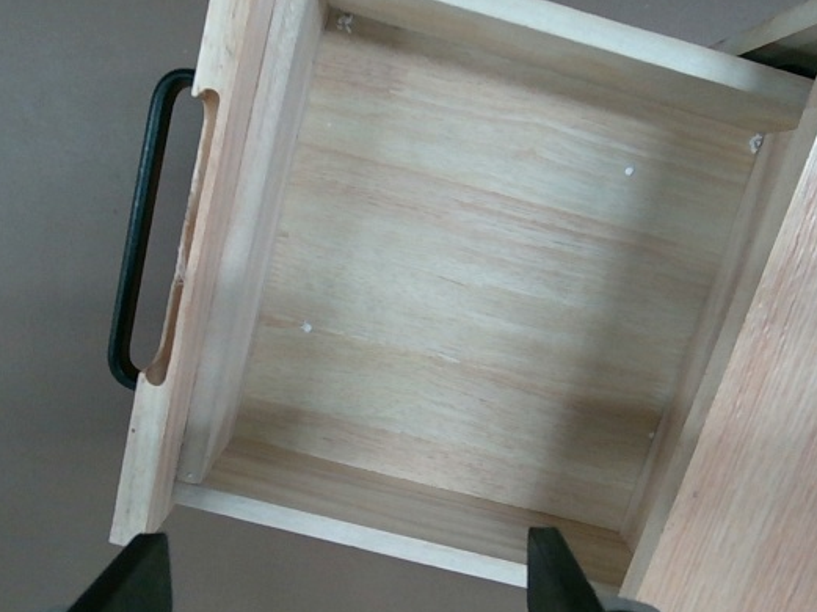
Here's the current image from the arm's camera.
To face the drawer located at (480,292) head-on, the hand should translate 7 cm right and 3 cm up.
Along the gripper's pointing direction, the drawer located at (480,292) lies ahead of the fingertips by 22 cm.
